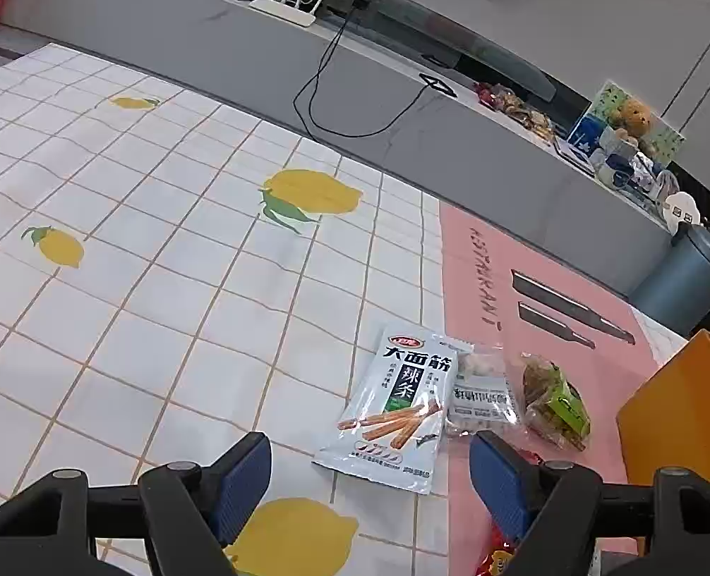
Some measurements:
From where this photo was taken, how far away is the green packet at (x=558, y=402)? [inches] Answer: Around 13.1 in.
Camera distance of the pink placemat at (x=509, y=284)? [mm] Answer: Around 498 mm.
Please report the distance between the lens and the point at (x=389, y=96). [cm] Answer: Around 143.9 cm.
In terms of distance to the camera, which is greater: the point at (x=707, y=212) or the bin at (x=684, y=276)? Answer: The point at (x=707, y=212).
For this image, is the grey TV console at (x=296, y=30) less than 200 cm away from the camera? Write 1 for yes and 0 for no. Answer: 1
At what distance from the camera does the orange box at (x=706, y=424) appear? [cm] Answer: Around 30.2 cm.
